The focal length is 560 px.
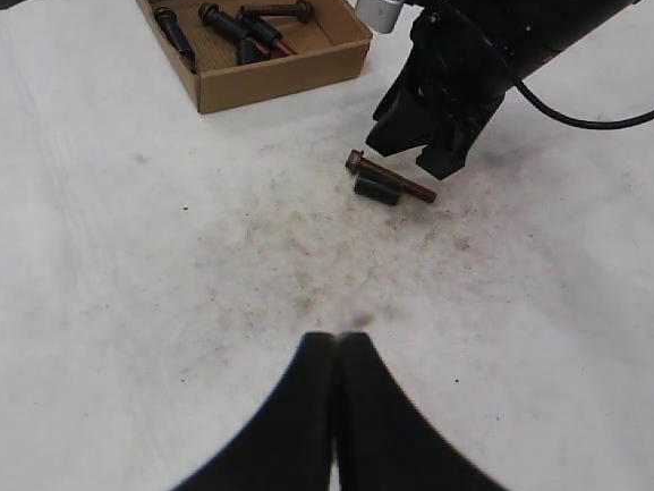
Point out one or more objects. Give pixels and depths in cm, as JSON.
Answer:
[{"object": "cardboard box", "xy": [285, 68], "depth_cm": 43.6}, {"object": "short black sleeve", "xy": [378, 189], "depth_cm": 41.0}]

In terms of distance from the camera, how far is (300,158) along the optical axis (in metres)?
0.431

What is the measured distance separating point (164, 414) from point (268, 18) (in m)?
0.365

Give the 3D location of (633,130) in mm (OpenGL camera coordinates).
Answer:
(287, 108, -526)

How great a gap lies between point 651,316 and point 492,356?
135mm

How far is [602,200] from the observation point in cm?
46.8

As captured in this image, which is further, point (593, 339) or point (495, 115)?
point (495, 115)

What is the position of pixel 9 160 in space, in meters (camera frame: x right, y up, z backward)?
(-0.216, 0.058, -0.381)

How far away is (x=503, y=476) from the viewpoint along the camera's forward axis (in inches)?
13.01

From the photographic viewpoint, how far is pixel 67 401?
30.7 centimetres

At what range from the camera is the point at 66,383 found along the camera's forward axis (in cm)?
31.2

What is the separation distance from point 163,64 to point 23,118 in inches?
4.59

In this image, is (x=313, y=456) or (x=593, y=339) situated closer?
(x=313, y=456)

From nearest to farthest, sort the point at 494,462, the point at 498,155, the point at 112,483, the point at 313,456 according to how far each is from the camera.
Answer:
the point at 313,456 → the point at 112,483 → the point at 494,462 → the point at 498,155

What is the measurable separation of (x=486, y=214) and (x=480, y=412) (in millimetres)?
156

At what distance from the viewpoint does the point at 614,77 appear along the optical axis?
56.8cm

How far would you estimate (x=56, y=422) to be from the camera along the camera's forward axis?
0.301 metres

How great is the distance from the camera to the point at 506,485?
1.078 ft
